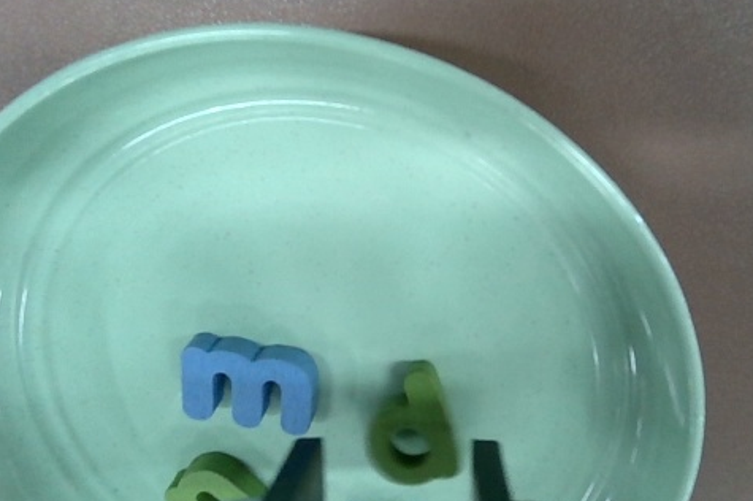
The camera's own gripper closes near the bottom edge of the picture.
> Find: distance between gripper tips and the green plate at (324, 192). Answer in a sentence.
The distance separating the green plate at (324, 192) from the fingertips is 0.082 m.
